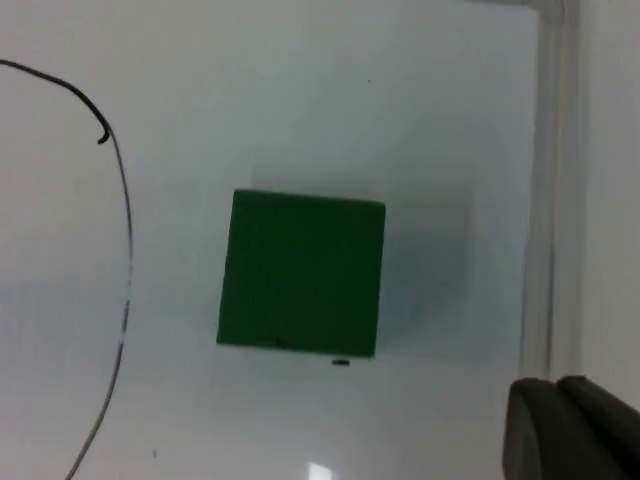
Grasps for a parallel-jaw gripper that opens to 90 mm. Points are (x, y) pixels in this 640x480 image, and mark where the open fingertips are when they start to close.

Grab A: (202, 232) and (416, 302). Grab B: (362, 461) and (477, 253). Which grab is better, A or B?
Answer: A

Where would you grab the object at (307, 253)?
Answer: [[206, 276], [405, 294]]

